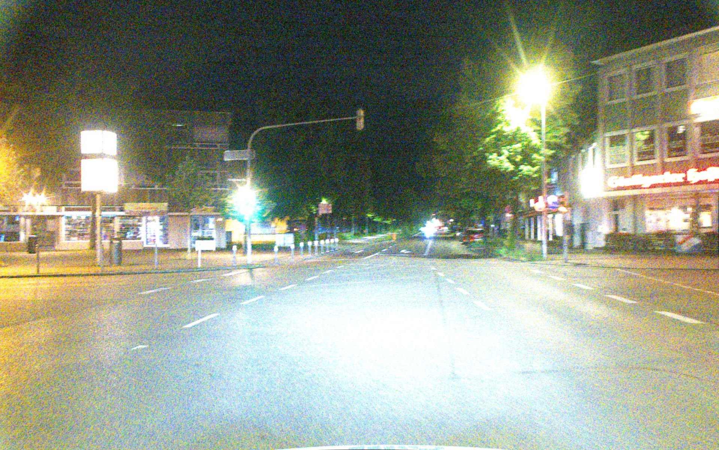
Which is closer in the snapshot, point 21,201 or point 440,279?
point 440,279

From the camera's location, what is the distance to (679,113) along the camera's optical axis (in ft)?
97.6

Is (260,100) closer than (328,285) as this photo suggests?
No

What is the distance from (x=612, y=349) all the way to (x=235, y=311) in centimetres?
659

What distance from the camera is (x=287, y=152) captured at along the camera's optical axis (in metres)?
54.6

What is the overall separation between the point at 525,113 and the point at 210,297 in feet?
73.4

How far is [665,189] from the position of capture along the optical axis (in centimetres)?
3007

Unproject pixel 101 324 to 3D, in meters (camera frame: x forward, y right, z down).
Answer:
(10.19, -4.45, 1.66)

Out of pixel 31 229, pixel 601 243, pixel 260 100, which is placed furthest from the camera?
pixel 260 100

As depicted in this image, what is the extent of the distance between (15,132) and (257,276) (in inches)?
986

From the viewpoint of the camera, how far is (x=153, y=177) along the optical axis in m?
38.1

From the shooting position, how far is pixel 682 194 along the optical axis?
31.8 meters

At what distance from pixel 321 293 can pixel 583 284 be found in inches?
311

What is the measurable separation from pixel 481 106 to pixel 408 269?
12779 mm

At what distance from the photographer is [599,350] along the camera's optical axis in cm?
783

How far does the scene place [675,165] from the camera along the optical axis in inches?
1177

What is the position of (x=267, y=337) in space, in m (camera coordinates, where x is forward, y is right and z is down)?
(8.67, -1.41, 1.58)

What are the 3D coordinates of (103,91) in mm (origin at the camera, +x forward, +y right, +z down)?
(37532, -16271, -7650)

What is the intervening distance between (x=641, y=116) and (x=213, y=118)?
3060 centimetres

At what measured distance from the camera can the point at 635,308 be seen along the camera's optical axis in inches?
478

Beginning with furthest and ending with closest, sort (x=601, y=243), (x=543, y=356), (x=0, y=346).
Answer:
(x=601, y=243), (x=0, y=346), (x=543, y=356)

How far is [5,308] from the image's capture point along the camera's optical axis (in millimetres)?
12767

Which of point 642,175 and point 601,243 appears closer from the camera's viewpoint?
point 642,175
